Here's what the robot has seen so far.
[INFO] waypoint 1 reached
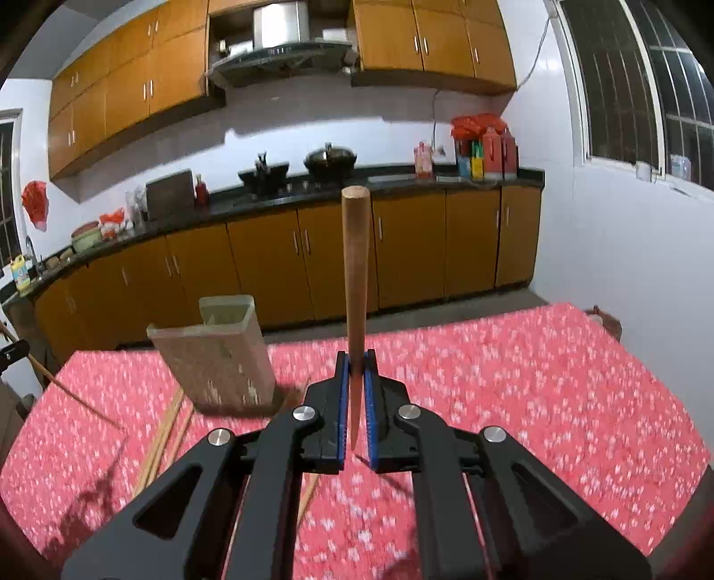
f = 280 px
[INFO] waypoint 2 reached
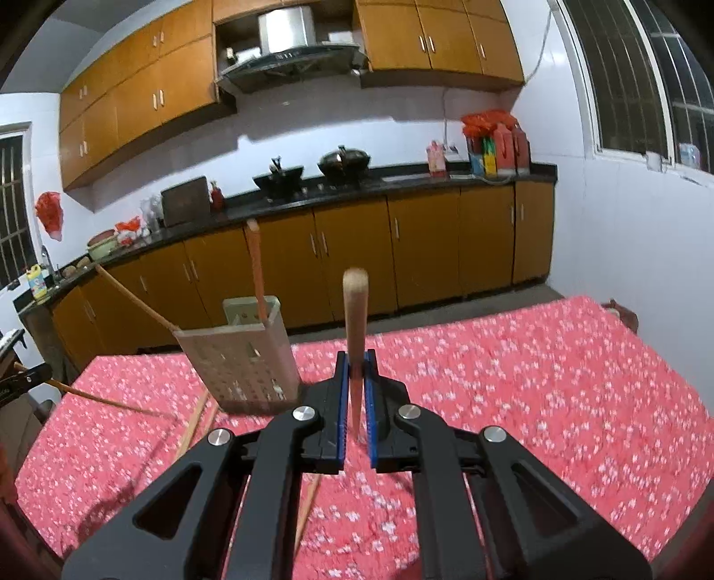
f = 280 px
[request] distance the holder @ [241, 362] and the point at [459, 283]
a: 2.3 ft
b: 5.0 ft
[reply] b
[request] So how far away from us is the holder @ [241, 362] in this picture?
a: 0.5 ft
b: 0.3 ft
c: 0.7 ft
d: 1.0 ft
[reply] d
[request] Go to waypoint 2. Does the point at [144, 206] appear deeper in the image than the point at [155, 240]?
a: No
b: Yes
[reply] b
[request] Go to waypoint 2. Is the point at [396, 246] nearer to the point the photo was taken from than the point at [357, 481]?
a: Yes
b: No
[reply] b
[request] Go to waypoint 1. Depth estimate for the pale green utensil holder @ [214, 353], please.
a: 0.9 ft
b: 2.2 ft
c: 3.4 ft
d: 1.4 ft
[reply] a
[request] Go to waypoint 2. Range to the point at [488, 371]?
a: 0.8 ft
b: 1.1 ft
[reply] b
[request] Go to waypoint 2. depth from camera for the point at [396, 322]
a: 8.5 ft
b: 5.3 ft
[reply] b
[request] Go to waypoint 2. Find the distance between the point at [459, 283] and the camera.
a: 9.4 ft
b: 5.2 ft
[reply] b
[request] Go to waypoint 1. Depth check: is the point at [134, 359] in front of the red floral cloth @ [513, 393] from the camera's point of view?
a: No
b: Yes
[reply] a
